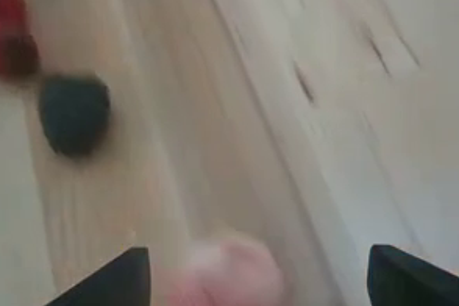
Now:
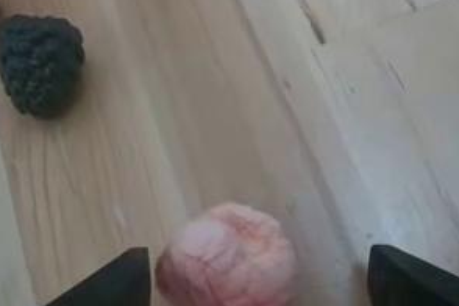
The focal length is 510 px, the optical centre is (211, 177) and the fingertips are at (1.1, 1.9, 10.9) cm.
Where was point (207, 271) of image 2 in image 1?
[209, 289]
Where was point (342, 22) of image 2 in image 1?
[330, 86]
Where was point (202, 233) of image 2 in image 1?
[205, 257]
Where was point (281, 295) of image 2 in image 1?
out of view
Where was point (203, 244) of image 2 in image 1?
[207, 266]
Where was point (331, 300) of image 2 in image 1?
out of view
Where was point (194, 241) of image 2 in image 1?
[199, 264]
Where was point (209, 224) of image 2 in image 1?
[212, 250]
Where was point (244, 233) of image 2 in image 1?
[241, 258]
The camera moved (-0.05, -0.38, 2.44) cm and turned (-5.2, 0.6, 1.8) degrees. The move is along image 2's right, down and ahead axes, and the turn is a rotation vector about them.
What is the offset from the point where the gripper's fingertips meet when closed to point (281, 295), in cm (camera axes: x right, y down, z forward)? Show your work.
Same point in image 1: out of view, so can't triangulate
Depth ≈ 10.6 cm
Right of the camera = (x - centre x) · depth / focal length = (281 - 211) · 10.6 / 510 = 1.5 cm
Down from the camera = (y - centre y) · depth / focal length = (295 - 177) · 10.6 / 510 = 2.5 cm
From the fingertips = (right, down, depth) - fingertips = (1.5, 2.5, 10.6) - (1.1, 1.9, 10.9) = (0.4, 0.6, -0.3) cm
Between the fingers? yes
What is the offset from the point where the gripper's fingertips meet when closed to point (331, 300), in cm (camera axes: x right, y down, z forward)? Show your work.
Same point in image 1: out of view, so can't triangulate
Depth ≈ 12.0 cm
Right of the camera = (x - centre x) · depth / focal length = (331 - 211) · 12.0 / 510 = 2.8 cm
Down from the camera = (y - centre y) · depth / focal length = (300 - 177) · 12.0 / 510 = 2.9 cm
From the fingertips = (right, down, depth) - fingertips = (2.8, 2.9, 12.0) - (1.1, 1.9, 10.9) = (1.7, 1.0, 1.1) cm
Between the fingers? maybe
